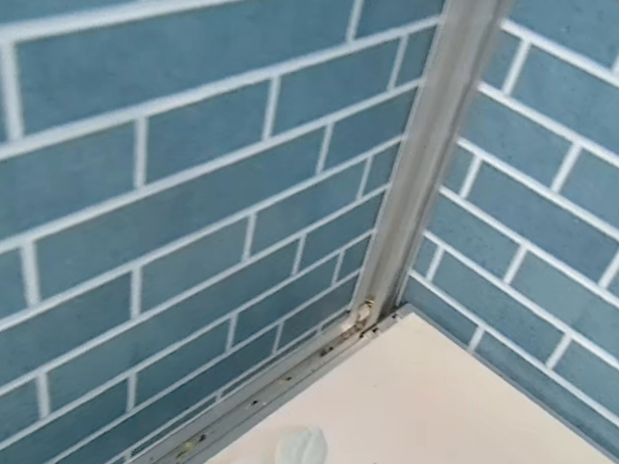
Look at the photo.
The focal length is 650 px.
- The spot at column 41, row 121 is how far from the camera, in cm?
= 26.5
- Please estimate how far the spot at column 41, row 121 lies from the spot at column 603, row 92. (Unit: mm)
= 348
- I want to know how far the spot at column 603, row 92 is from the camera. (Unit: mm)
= 447
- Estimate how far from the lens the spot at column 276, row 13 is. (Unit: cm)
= 34.5
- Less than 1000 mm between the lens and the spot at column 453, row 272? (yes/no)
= Yes
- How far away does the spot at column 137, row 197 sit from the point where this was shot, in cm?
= 33.2
